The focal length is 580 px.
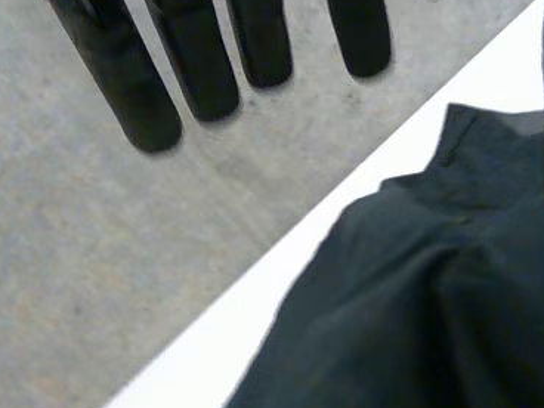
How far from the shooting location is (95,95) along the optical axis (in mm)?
669

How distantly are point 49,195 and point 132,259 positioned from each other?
111mm

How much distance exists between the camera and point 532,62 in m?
0.611

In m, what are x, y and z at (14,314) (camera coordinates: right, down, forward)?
(-0.270, 0.116, 0.648)

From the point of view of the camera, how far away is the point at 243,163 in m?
0.722

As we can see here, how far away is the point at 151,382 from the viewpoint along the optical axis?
64.5cm

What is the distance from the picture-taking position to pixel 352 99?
0.766m

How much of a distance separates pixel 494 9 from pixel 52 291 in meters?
0.711

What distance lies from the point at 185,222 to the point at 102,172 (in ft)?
0.353

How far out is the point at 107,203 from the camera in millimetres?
675

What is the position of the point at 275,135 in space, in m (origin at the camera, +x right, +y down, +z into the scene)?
(0.006, -0.086, 0.734)

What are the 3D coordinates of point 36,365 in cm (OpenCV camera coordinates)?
(-25.0, 17.4, 65.6)

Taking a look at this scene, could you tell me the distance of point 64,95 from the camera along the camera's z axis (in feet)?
2.161

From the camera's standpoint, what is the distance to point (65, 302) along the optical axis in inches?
26.11

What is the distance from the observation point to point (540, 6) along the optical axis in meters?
0.797

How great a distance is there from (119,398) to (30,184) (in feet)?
0.829

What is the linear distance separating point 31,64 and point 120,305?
279mm

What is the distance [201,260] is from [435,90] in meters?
0.401
